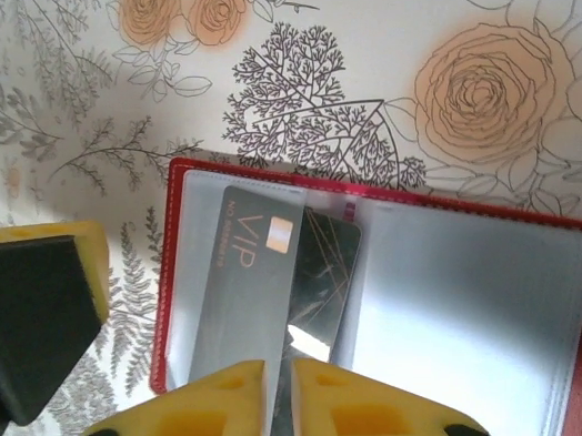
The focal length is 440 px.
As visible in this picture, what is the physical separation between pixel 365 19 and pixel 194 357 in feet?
0.462

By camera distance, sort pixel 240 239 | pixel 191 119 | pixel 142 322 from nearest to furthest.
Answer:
pixel 240 239 → pixel 191 119 → pixel 142 322

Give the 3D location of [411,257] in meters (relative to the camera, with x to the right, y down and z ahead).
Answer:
(0.037, 0.012, 0.135)

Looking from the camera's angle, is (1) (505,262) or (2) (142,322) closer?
(1) (505,262)

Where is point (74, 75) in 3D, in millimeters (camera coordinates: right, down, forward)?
(-111, -73, 216)

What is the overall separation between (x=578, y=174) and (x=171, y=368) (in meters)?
0.161

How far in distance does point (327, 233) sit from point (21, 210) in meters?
0.201

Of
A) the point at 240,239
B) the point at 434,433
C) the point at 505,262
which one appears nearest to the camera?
the point at 434,433

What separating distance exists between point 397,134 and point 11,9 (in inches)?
9.62

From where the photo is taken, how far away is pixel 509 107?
120 millimetres

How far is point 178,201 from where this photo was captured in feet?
0.586

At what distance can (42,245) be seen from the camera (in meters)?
0.125

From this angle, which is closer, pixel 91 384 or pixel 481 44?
pixel 481 44

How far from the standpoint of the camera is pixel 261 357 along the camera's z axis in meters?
0.158

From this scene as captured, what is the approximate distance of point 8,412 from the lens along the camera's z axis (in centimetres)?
12.6

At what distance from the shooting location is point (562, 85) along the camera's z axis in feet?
0.374

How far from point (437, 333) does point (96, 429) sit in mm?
101

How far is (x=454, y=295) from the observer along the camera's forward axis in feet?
0.425

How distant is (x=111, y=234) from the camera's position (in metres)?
0.207

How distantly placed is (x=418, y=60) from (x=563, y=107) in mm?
41

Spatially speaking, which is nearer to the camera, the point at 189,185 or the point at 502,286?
the point at 502,286

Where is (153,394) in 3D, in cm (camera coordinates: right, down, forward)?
(-6.3, 8.1, 19.7)

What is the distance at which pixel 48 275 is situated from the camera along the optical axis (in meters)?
0.127
